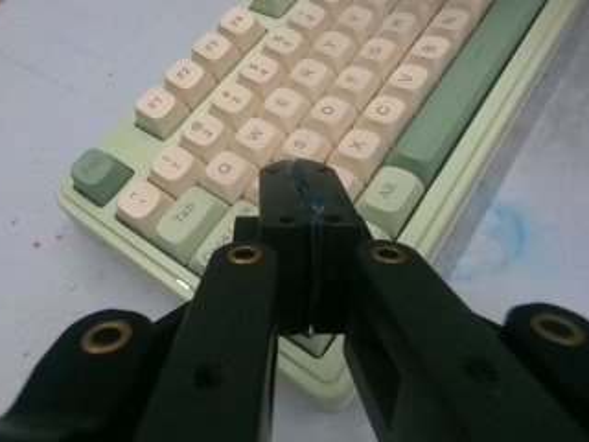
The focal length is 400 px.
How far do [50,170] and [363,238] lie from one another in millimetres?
199

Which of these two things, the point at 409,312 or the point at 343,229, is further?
the point at 343,229

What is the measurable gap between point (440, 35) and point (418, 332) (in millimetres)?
155

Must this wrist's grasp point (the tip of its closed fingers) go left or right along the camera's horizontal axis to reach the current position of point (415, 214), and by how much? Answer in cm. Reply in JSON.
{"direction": "right", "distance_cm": 4.2}

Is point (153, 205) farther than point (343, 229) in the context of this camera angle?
Yes

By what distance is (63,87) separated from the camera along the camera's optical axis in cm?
24.7

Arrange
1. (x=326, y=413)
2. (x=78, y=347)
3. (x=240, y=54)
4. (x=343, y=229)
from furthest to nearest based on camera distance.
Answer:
(x=240, y=54)
(x=326, y=413)
(x=343, y=229)
(x=78, y=347)

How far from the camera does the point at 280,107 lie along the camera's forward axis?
0.162m

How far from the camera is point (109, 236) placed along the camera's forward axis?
15.0cm

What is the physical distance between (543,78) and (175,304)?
0.191 metres

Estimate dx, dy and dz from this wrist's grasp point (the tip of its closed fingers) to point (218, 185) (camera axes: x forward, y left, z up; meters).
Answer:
(0.040, 0.027, 0.009)

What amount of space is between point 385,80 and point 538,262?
9.1 cm

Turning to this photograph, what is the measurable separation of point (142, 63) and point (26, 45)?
0.361ft

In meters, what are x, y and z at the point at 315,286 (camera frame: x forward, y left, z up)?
(0.082, -0.004, -0.013)

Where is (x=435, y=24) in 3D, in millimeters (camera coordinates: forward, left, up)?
(173, -60, 84)

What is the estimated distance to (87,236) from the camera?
0.185 m

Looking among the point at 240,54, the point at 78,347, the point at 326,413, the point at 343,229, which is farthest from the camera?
the point at 240,54

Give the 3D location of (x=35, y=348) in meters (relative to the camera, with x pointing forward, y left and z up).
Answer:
(0.160, 0.108, -0.054)

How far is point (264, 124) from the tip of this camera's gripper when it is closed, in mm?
62

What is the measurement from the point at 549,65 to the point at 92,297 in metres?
0.231

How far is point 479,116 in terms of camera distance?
15.5 cm

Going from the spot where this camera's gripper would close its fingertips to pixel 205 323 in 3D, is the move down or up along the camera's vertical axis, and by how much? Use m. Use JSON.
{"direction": "down", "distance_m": 0.019}

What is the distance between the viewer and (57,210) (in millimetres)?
196

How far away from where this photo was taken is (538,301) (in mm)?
141

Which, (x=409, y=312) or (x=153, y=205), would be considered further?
(x=153, y=205)

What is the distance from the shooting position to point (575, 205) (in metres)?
0.155

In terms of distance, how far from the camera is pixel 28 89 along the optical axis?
0.251 metres
